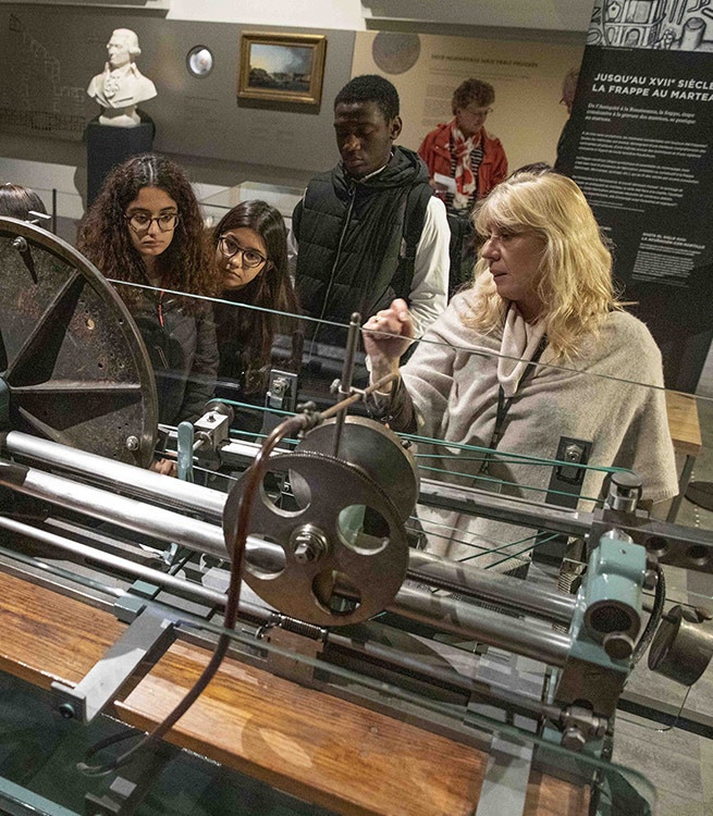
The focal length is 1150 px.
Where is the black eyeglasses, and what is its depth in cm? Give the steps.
Location: (147, 220)
Endpoints: (124, 220), (177, 221)
Apparent size = sqrt((177 - 124)^2 + (221 - 220)^2) = 53 px
Physical size: about 12.9 cm
Depth = focal length * physical size / apparent size = 1150 * 12.9 / 53 = 279.9 cm
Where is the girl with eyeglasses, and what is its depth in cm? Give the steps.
Location: (160, 271)
Endpoints: (130, 160), (197, 417)
Apparent size = sqrt((197 - 130)^2 + (417 - 160)^2) = 266 px
Physical size: about 63.6 cm
Depth = focal length * physical size / apparent size = 1150 * 63.6 / 266 = 275.0 cm
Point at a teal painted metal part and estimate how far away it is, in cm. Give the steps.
Location: (609, 601)
Endpoints: (594, 663), (624, 540)
Apparent size = sqrt((624 - 594)^2 + (663 - 540)^2) = 127 px
Physical size: about 21.1 cm
Depth = focal length * physical size / apparent size = 1150 * 21.1 / 127 = 191.1 cm
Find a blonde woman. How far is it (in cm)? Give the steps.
Location: (527, 366)
Endpoints: (501, 568), (553, 173)
Apparent size = sqrt((553 - 501)^2 + (568 - 173)^2) = 398 px
Physical size: about 82.9 cm
Depth = focal length * physical size / apparent size = 1150 * 82.9 / 398 = 239.5 cm
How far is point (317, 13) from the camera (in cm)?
329.3
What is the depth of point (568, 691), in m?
1.963
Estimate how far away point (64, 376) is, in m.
2.397
